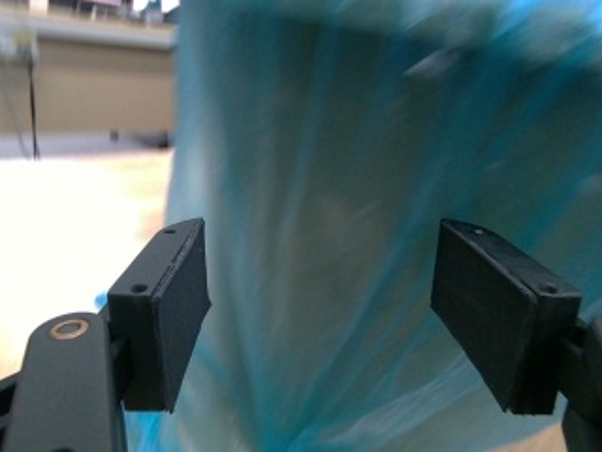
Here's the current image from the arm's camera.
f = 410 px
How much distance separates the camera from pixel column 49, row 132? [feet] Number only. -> 4.8
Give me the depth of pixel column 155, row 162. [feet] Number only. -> 1.7
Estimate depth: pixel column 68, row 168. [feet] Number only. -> 1.5
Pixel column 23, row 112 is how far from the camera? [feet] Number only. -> 4.5
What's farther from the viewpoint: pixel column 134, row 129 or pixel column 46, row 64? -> pixel column 134, row 129
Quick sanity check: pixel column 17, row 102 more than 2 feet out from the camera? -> yep
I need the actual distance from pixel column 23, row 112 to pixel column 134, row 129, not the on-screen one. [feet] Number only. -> 1.3
